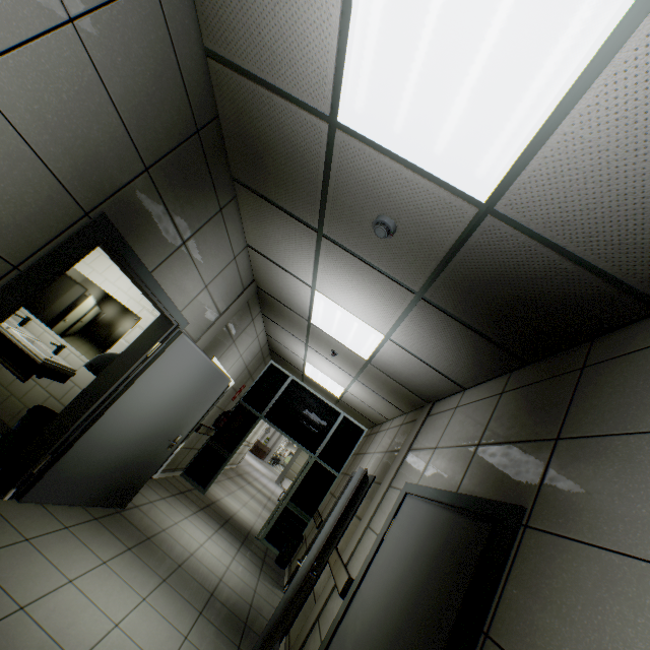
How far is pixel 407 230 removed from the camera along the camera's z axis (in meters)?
2.20

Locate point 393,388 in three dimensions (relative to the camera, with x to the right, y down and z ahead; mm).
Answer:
(995, 922, 4719)

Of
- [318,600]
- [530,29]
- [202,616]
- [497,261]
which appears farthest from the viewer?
[318,600]

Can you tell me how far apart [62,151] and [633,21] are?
244cm

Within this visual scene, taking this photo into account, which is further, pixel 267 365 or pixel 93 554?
pixel 267 365

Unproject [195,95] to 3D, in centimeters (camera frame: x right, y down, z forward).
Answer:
(-87, -154, 219)

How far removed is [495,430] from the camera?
7.90ft

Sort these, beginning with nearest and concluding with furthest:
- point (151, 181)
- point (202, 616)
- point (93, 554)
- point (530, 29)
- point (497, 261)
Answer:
point (530, 29) → point (497, 261) → point (151, 181) → point (93, 554) → point (202, 616)

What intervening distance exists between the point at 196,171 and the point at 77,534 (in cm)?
354

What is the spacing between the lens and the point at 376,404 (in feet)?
19.4

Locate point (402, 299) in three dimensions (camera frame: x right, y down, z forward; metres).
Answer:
(0.68, -0.23, 2.85)

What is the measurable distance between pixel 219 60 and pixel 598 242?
239cm

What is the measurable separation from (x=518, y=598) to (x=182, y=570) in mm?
3891

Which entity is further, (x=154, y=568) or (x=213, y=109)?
(x=154, y=568)

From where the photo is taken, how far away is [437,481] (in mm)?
2752

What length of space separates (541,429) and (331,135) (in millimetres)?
2168

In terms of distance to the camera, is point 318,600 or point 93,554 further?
point 318,600

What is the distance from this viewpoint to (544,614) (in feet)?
4.03

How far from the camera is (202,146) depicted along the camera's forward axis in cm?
249

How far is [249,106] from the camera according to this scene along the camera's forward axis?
2.18m

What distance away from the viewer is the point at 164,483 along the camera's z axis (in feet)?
19.8

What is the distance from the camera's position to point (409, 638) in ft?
5.98

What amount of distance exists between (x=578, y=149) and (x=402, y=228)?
102 centimetres
